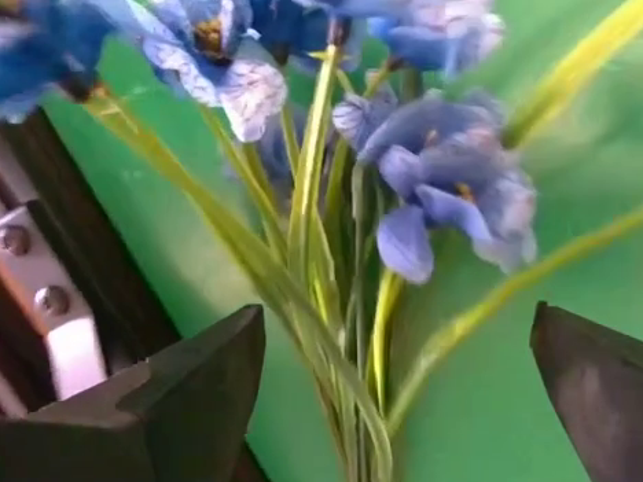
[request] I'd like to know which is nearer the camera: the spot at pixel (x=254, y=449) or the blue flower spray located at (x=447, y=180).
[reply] The blue flower spray located at (x=447, y=180).
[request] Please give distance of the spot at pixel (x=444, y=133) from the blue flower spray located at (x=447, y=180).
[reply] About 1.0 cm.
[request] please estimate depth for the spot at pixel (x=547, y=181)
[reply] About 11.4 cm.
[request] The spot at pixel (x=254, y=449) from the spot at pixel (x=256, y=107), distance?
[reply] About 12.4 cm.
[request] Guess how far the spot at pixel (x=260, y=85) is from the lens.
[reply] About 9.1 cm.
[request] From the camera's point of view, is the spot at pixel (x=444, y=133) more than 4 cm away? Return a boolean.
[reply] True
